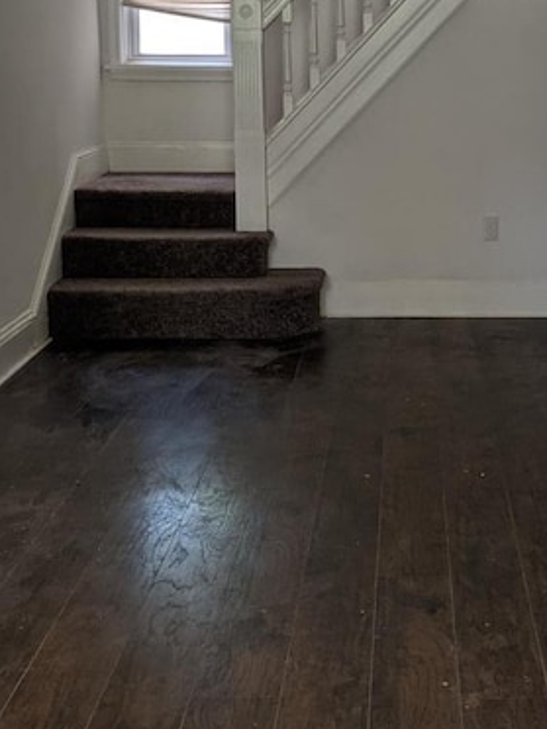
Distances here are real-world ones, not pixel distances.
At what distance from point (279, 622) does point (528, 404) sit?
1.83 m

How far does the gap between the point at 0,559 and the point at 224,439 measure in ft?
3.43

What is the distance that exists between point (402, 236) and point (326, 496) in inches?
93.1

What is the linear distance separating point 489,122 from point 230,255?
4.54ft

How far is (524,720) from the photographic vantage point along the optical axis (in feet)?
8.44

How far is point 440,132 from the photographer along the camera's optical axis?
5.66 m

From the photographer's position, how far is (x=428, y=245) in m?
5.81

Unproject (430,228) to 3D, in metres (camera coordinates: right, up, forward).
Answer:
(0.76, 0.66, 5.78)

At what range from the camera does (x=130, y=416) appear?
4.49m

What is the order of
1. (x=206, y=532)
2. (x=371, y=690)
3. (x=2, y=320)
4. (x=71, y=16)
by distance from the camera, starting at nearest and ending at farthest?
(x=371, y=690) → (x=206, y=532) → (x=2, y=320) → (x=71, y=16)

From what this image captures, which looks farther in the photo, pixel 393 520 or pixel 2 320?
pixel 2 320

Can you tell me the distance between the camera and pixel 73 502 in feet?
12.3

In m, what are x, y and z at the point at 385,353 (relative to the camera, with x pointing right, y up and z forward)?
(0.48, 0.05, 5.23)

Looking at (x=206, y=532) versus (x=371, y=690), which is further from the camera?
(x=206, y=532)

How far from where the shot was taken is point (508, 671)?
2.76m

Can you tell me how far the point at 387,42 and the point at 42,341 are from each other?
6.87 feet

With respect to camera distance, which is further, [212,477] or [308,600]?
[212,477]

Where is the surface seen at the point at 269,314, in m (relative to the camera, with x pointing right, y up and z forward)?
(-0.02, 0.23, 5.45)

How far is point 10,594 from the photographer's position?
3177mm

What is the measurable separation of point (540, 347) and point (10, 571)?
2.73 meters

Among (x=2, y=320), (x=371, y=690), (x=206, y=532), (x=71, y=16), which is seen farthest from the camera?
(x=71, y=16)

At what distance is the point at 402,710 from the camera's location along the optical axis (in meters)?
2.62

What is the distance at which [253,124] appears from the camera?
570cm
